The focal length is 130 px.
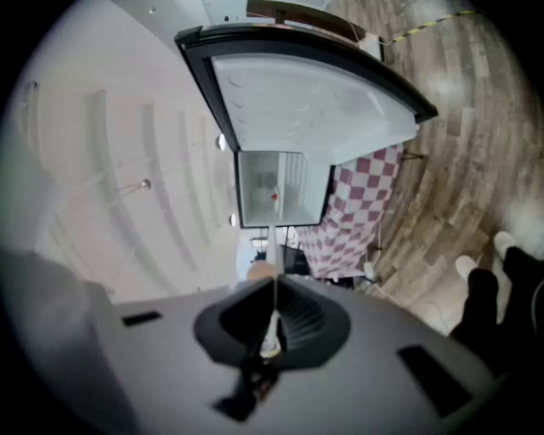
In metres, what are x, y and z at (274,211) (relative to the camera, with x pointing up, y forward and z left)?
(0.015, 0.780, -0.002)

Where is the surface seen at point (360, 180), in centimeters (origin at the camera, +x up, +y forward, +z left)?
(15.2, 50.1, -38.6)

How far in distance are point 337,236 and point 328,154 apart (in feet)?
1.45

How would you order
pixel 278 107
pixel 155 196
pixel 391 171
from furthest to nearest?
pixel 155 196
pixel 391 171
pixel 278 107

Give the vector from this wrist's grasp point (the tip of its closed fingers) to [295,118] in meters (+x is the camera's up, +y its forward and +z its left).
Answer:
(0.276, 0.148, -0.055)

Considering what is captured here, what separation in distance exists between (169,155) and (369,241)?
166.18 inches

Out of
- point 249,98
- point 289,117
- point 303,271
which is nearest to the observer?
point 249,98

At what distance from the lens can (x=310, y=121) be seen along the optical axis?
26.7 centimetres

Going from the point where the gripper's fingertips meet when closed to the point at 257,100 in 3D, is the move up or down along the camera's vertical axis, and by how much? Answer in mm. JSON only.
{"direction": "up", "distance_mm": 261}

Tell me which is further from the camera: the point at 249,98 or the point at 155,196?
the point at 155,196

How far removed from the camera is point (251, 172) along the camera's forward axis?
72.9 cm

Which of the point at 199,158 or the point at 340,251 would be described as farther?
the point at 199,158

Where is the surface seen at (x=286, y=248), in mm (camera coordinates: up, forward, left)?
(-349, 1277, -124)

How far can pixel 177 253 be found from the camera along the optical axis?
3.02 metres

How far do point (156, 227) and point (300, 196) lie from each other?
3.35 meters

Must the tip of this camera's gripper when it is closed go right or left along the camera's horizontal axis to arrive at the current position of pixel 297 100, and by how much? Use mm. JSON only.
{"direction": "right", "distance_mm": 48}

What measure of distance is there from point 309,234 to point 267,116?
0.84 meters

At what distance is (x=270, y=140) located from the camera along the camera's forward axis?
386 mm

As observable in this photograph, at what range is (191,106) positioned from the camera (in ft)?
8.54

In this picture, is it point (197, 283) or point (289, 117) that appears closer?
point (289, 117)

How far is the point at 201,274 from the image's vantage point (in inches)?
151.56

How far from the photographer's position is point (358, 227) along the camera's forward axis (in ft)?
2.14

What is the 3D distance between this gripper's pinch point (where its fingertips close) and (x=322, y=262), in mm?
788

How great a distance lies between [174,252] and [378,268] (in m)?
4.27

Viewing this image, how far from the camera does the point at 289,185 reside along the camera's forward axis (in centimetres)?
80.4

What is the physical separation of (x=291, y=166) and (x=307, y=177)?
126 mm

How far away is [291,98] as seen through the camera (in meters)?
0.18
